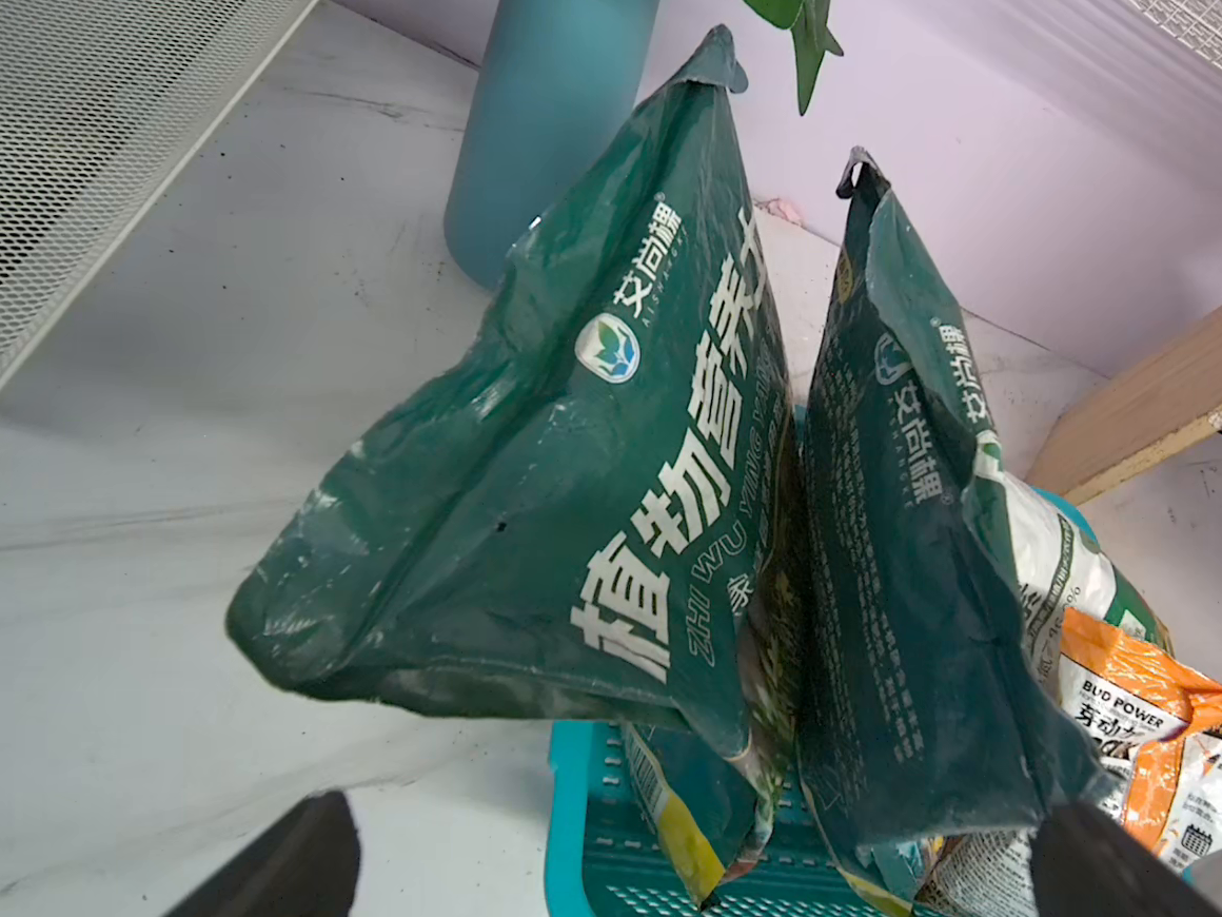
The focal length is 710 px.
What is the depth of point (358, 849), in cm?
9.8
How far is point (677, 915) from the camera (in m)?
0.285
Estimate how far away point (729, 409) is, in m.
0.222
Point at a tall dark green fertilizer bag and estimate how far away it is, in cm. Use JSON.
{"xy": [536, 559], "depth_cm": 16.1}
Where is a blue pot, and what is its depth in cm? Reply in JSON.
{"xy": [571, 32], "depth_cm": 34.7}
